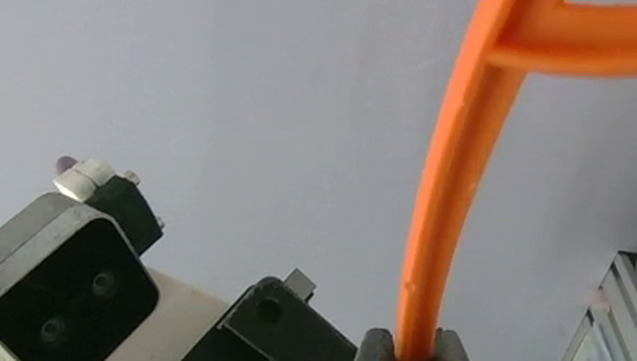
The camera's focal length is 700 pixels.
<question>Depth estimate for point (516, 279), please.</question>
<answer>63.6 cm</answer>
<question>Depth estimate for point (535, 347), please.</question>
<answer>68.2 cm</answer>
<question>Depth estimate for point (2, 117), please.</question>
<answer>57.1 cm</answer>
